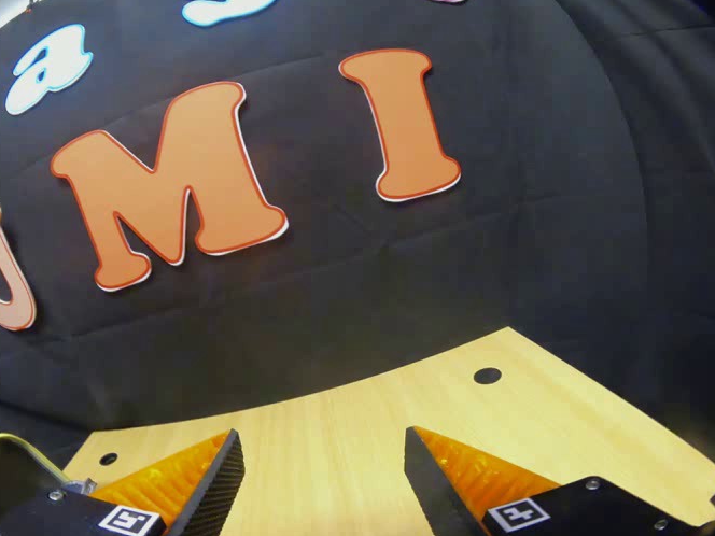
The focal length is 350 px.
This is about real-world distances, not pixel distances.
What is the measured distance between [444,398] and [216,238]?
1.616 feet

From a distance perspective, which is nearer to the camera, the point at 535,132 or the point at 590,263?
the point at 535,132

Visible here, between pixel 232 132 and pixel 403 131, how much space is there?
0.889ft

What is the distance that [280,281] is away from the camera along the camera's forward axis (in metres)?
0.57

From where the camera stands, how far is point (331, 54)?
0.45m

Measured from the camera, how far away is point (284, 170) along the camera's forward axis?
0.50m

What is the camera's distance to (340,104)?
0.49m

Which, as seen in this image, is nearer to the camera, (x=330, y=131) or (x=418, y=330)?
(x=330, y=131)

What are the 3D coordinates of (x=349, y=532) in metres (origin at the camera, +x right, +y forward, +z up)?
(0.005, 0.316, -0.376)

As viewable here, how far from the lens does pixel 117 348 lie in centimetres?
53.4

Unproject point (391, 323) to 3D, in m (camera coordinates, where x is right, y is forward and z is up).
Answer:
(0.067, 0.654, -0.119)

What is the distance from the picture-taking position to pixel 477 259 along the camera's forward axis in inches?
25.62

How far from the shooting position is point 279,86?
454 millimetres

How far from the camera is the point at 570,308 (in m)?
0.70

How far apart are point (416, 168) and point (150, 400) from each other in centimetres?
74.8

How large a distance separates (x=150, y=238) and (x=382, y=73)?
0.48 metres

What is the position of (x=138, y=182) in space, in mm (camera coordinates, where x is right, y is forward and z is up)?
(-328, 437, 155)

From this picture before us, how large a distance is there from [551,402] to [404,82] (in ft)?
2.07

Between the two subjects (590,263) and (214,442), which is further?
(590,263)

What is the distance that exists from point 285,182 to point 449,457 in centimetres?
48.3

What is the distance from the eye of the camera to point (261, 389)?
644 mm
